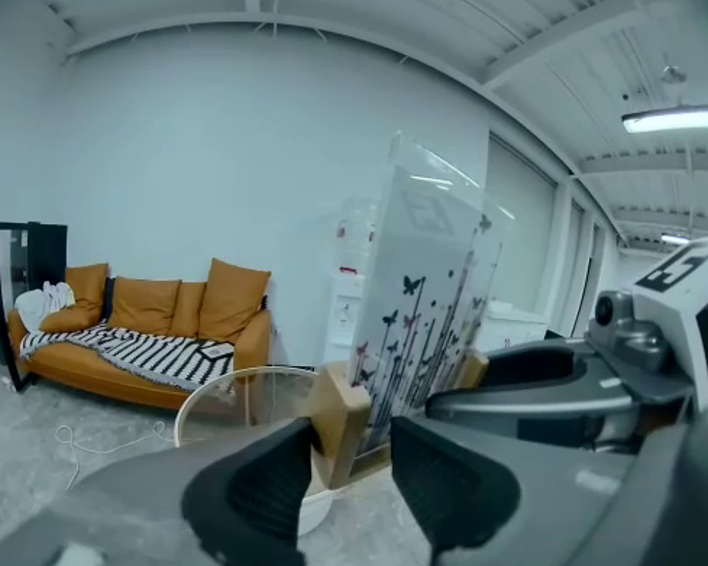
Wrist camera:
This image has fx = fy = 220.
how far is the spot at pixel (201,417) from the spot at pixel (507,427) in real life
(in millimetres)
roughly 807 mm

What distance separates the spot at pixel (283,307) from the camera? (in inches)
Around 54.3 in.

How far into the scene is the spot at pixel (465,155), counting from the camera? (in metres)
I'd say 1.582 m.

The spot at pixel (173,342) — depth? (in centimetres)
90.1 cm or so.

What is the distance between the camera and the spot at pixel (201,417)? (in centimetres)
53.0 cm, roughly.

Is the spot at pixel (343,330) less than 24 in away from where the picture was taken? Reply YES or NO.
NO

